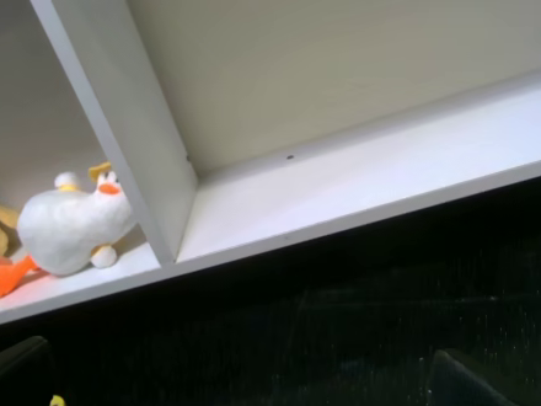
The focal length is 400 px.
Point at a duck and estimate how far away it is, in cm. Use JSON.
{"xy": [74, 222], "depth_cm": 32.2}
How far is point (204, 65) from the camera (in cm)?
39.7
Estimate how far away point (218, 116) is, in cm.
42.4
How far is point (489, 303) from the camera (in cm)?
27.9
